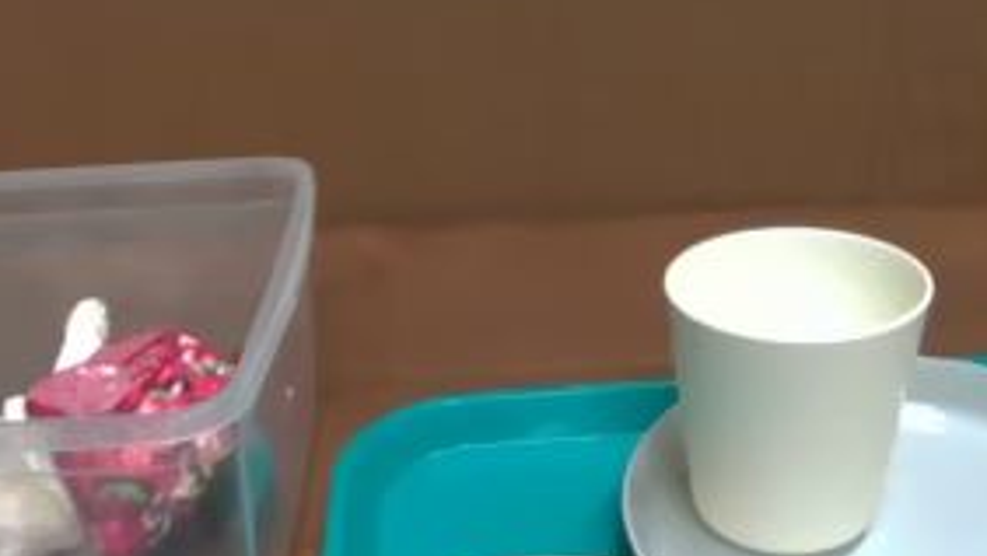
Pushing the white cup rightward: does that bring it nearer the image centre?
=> no
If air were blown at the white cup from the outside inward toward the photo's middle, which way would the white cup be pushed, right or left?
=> left
